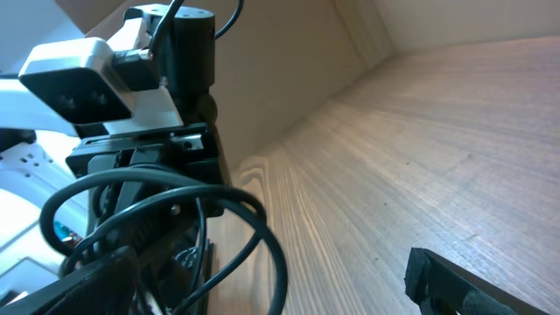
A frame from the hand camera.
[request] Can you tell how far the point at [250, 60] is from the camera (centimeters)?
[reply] 89.9 cm
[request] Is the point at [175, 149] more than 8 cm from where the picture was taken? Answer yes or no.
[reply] yes
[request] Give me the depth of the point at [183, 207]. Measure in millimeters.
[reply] 192 mm
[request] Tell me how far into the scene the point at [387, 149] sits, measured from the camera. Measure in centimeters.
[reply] 50.8 cm
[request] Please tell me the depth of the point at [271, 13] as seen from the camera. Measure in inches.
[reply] 34.1 in
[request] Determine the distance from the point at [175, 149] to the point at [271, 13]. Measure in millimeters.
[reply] 805 mm
